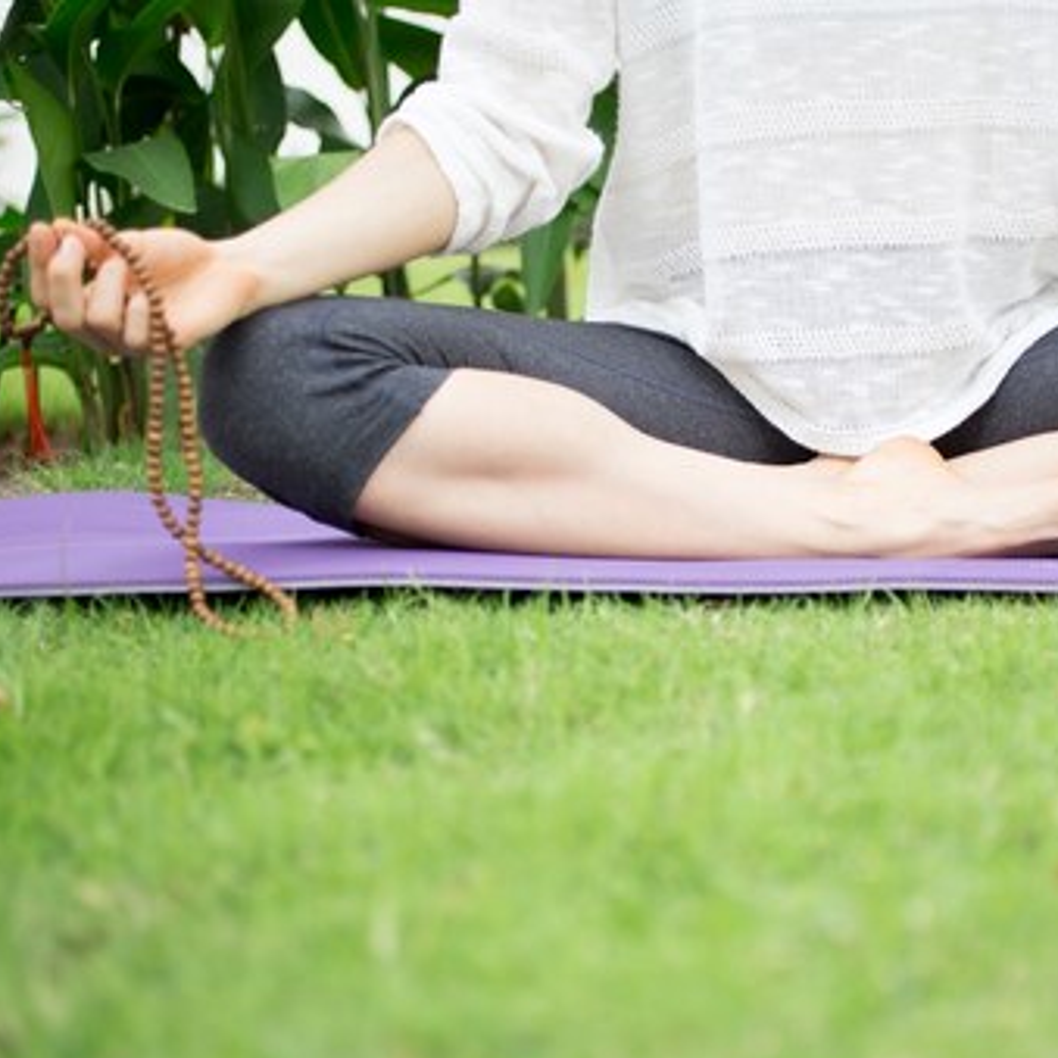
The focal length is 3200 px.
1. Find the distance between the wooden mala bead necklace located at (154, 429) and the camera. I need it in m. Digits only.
1.671
